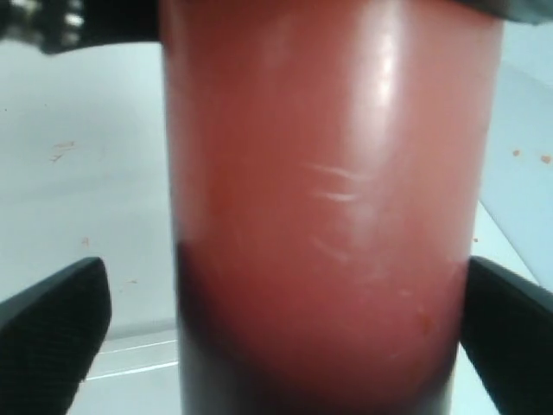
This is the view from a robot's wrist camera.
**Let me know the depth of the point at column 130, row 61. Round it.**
About 37 cm.

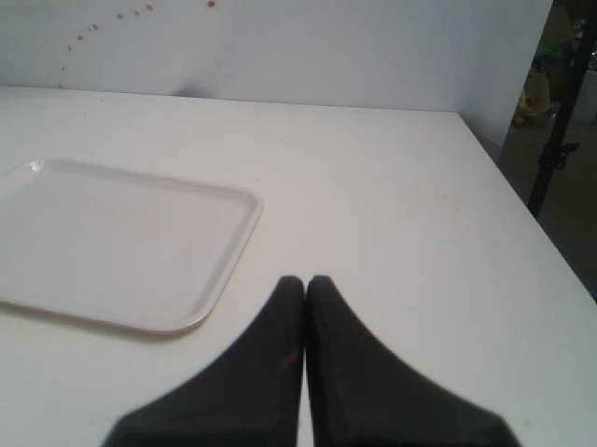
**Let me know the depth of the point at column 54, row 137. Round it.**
About 56 cm.

